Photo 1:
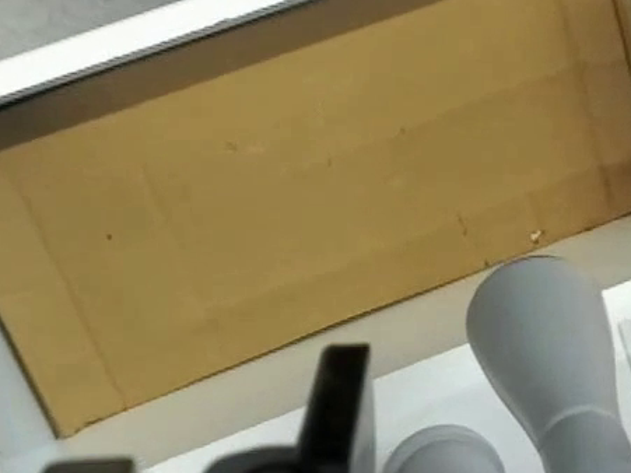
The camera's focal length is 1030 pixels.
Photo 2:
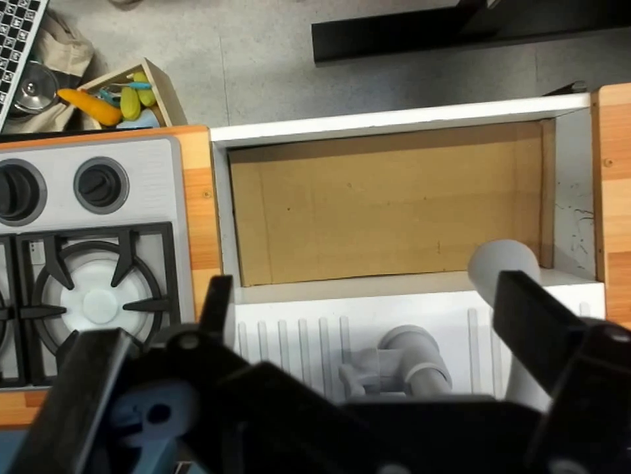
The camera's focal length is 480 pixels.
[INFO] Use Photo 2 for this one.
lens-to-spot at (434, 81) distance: 973 millimetres
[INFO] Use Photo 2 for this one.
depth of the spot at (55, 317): 410 millimetres
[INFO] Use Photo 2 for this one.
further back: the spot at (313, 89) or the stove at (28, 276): the spot at (313, 89)
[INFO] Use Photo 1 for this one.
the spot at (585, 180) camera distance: 495 millimetres
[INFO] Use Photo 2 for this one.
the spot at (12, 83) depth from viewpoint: 853 millimetres
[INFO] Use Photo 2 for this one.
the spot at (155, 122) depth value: 848 millimetres
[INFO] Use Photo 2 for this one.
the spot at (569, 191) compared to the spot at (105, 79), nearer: the spot at (569, 191)
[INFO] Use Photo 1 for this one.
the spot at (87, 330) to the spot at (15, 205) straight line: 66 millimetres
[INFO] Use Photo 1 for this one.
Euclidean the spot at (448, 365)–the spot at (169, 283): 152 millimetres
